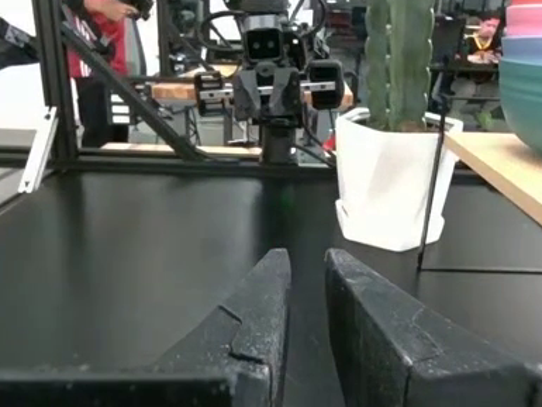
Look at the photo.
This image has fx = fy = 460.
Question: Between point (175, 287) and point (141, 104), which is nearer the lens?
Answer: point (175, 287)

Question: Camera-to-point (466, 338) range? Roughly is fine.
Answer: 7 cm

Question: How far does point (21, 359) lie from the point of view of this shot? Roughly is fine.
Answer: 34 cm

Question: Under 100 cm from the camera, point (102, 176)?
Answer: yes

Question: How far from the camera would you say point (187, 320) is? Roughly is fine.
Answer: 39 cm

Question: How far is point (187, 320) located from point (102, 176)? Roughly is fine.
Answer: 43 cm

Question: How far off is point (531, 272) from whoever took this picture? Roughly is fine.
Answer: 48 cm

